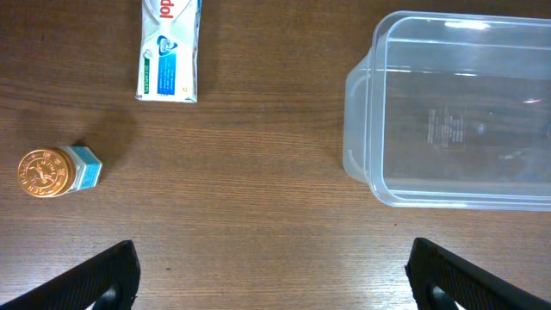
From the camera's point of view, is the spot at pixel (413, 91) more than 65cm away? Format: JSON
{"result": false}

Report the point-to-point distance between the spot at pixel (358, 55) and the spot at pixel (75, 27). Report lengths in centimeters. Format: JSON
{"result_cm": 28.1}

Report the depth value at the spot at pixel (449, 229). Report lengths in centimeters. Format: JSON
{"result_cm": 29.7}

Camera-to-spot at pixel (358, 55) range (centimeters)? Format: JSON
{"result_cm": 28.9}

